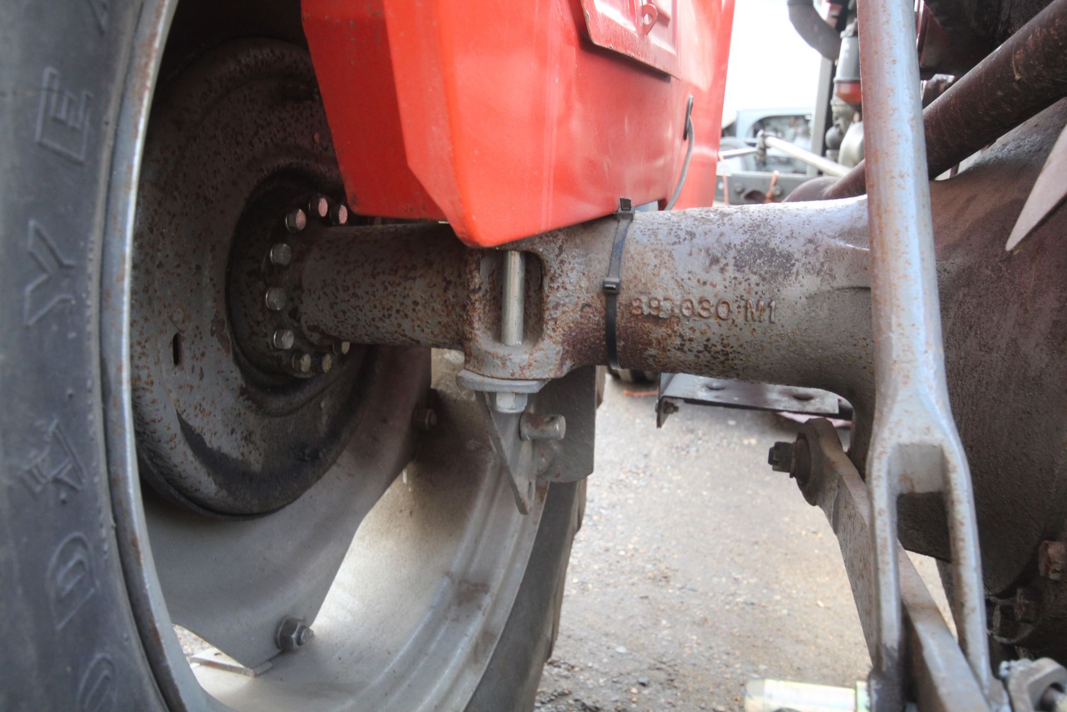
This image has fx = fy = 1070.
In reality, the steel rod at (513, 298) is 1.6 cm wide.
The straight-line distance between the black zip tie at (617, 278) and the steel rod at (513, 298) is 8.4 cm.
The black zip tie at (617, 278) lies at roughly 83.0 cm from the camera.
